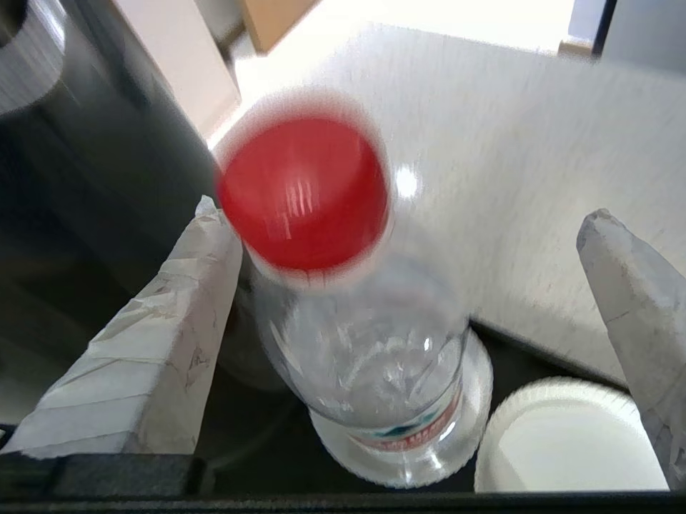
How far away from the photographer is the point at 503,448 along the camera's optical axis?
247 millimetres

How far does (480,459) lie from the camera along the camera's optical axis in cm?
25.3

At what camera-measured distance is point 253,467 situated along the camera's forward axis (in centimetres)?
27.4

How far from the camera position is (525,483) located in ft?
0.790

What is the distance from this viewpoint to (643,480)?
230 millimetres

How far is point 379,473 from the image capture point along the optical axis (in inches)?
9.65

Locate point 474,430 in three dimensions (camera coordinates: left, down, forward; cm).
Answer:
(-7.4, 9.7, 25.4)

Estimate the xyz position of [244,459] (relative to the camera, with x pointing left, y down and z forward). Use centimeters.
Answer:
(5.9, 12.1, 27.7)

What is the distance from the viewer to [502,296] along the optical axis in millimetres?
307

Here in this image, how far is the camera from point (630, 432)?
0.241m
